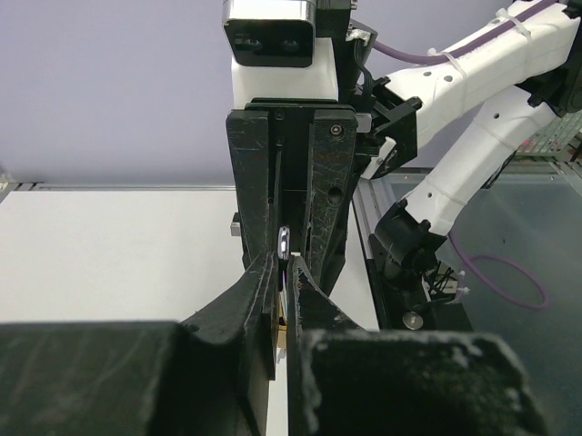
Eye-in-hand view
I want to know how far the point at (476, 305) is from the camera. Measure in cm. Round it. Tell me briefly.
Estimated at 57 cm.
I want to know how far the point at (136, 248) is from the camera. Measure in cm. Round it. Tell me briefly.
Estimated at 63 cm.
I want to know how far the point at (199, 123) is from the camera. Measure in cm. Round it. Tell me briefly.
Estimated at 70 cm.
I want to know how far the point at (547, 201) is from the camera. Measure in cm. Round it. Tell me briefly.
Estimated at 76 cm.
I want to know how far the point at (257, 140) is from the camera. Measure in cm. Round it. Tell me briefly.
Estimated at 19 cm.
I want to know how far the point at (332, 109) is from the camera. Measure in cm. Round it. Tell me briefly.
Estimated at 19 cm.
